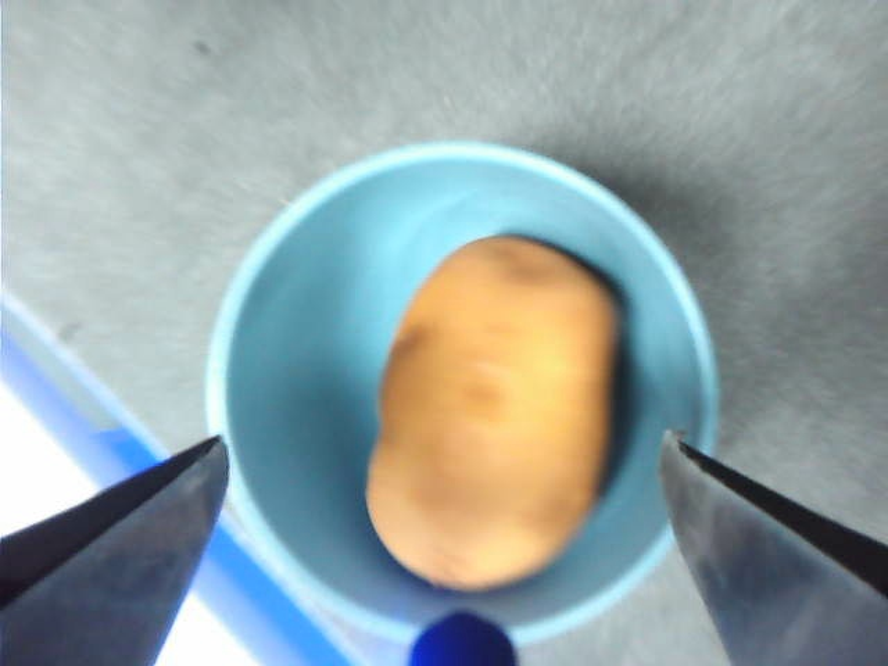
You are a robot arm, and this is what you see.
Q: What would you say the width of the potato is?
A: Approximately 5.9 centimetres
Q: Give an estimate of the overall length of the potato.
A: Approximately 8.9 centimetres
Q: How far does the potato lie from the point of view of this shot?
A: Approximately 14.7 centimetres
